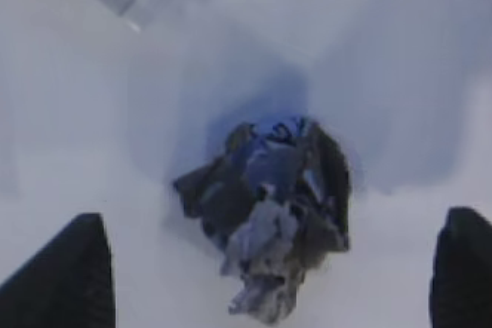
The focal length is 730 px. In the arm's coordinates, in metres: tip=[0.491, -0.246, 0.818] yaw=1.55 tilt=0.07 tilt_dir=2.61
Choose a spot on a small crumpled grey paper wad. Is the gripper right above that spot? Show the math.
Small crumpled grey paper wad: pixel (270, 214)
Spot straight below the gripper: (268, 231)
Error right in the picture ≈ 0.000 m
Error up in the picture ≈ 0.003 m
Picture right, in the arm's axes = (cos(yaw), sin(yaw)) = (cos(1.55), sin(1.55)) = (0.021, 1.000)
Picture up, in the arm's axes = (-sin(yaw), cos(yaw)) = (-1.000, 0.021)
Move = error right × picture right + error up × picture up = 0.000 × (0.021, 1.000) + 0.003 × (-1.000, 0.021) = (-0.003, 0.000) m
Goal = tip + move = (0.491, -0.246) + (-0.003, 0.000) = (0.488, -0.246) m
Distance to move = √((-0.003)² + 0.000²) = 0.003 m
Lined up (within 0.02 m)? 0.003 < 0.02, so yes
